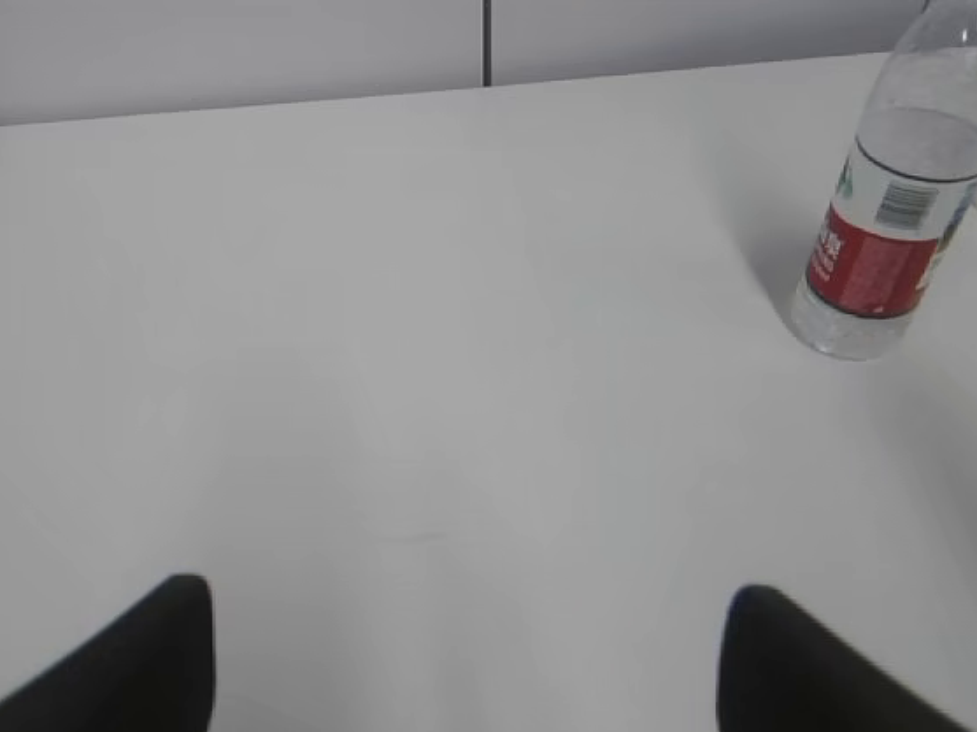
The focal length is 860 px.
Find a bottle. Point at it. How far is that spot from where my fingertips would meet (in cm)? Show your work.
Where the fingertips would meet: at (480, 630), depth: about 12.0 cm
Bottle: at (941, 109), depth: about 37.7 cm
Forward = object depth - fingertip depth = 37.7 - 12.0 = 25.7 cm
Right of the fingertips: about 20.5 cm
Down from the fingertips: about -15.7 cm
Total distance = sqrt(forward^2 + right^2 + down^2) = sqrt(25.7^2 + 20.5^2 + (-15.7)^2) = 36.4 cm
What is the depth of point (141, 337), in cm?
52.7
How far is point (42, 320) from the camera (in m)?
0.541
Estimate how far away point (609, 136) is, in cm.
67.2
